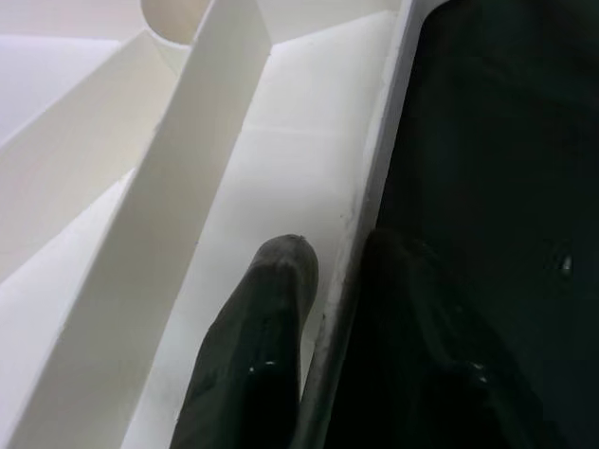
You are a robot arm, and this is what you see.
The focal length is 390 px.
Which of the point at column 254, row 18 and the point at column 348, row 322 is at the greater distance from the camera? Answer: The point at column 254, row 18.
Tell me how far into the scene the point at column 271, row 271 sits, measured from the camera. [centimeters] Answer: 7 centimetres.
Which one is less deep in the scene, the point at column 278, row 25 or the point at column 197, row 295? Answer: The point at column 197, row 295.
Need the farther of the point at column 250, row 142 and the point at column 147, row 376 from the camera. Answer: The point at column 250, row 142.
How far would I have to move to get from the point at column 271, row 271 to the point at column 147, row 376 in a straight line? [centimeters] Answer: 8 centimetres.
